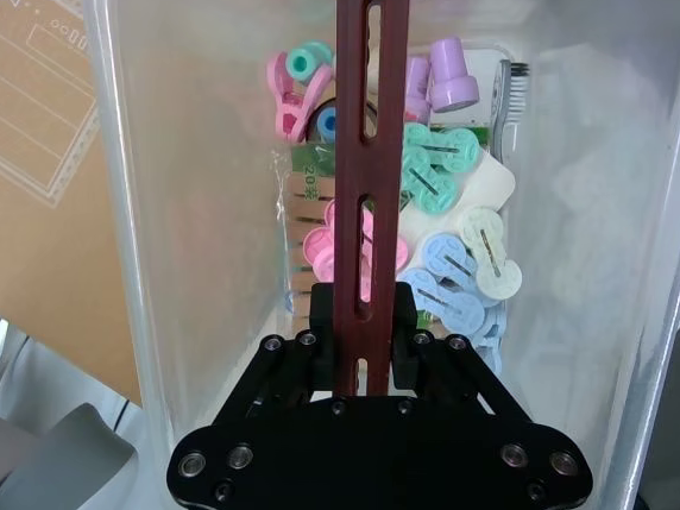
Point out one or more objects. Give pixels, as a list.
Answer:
- clips (449, 250)
- slotted handle (363, 142)

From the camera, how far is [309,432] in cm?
11.6

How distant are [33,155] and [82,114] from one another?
6.4 cm

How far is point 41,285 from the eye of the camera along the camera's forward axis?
0.460m

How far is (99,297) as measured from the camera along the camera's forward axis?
0.461m

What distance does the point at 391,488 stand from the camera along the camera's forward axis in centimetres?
10.3

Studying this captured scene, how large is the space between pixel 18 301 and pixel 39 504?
0.193m

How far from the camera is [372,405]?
12.3cm

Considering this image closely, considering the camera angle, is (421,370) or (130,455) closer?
(421,370)

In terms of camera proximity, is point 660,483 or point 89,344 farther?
point 660,483

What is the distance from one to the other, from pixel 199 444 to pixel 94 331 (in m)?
0.416

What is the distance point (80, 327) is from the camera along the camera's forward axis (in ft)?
1.531

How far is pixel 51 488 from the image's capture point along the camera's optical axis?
0.424m

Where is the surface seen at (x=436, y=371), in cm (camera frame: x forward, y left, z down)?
(14.6, -3.0, 3.6)

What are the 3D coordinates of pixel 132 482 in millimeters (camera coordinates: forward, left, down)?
(508, 229, 251)

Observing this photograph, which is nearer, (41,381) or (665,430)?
(41,381)

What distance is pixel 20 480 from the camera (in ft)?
1.359
